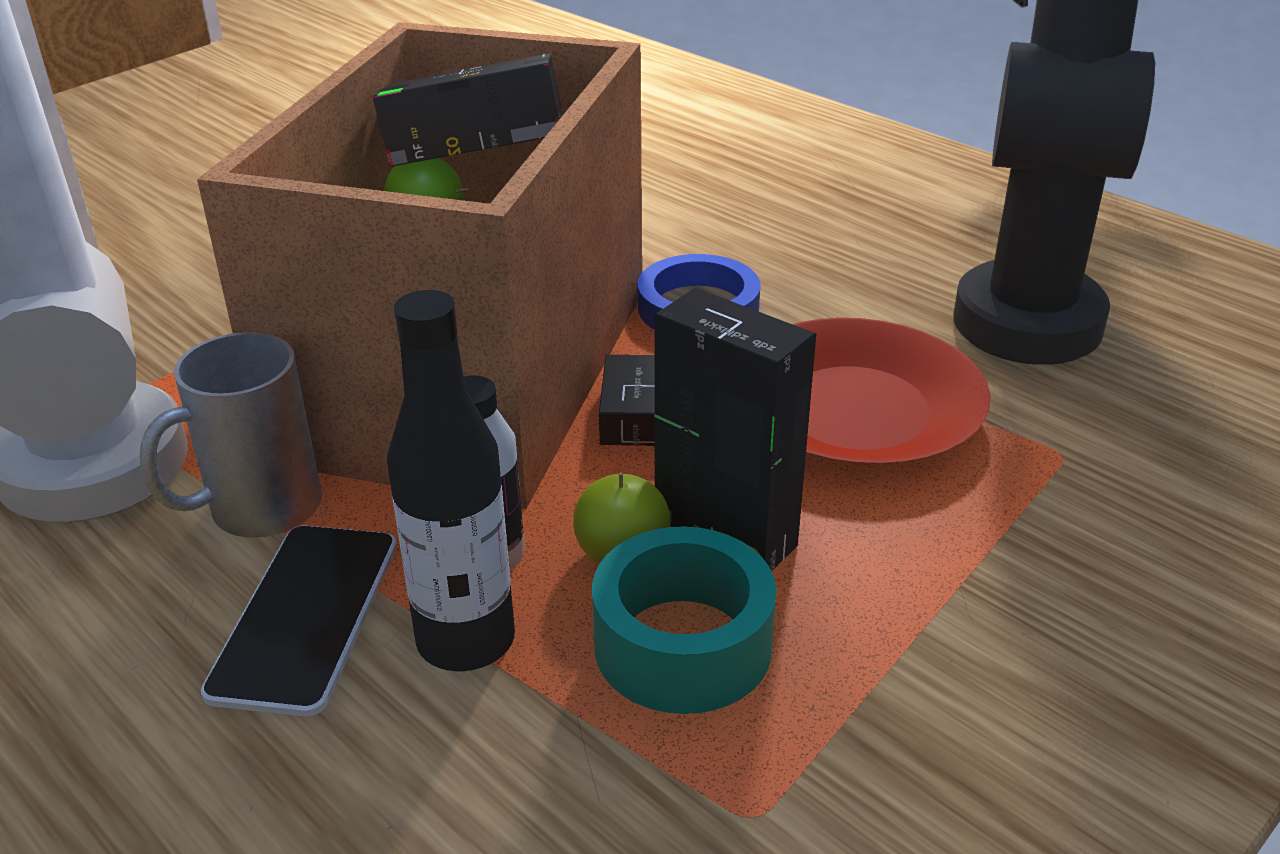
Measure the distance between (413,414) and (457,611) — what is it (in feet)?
0.417

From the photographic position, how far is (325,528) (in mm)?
837

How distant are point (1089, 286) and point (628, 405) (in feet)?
1.331

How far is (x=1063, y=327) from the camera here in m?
0.984

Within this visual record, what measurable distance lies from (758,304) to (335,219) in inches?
16.04

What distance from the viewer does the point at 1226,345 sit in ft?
3.361

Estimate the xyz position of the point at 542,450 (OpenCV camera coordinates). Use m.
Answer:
(-0.068, 0.016, 0.880)

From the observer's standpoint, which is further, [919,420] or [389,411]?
[919,420]

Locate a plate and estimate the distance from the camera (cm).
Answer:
(889, 392), 96.7 cm

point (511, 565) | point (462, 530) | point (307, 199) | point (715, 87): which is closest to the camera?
point (462, 530)

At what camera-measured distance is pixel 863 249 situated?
3.806ft

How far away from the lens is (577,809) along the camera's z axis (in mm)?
666

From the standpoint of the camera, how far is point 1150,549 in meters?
0.827

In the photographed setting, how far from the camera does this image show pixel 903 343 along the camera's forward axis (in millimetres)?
998

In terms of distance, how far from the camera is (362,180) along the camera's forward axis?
3.159 feet

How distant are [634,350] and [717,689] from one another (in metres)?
0.381

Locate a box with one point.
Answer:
(468,109)

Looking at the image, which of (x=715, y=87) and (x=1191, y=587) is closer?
(x=1191, y=587)

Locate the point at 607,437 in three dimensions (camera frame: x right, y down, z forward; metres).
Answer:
(-0.023, 0.008, 0.917)
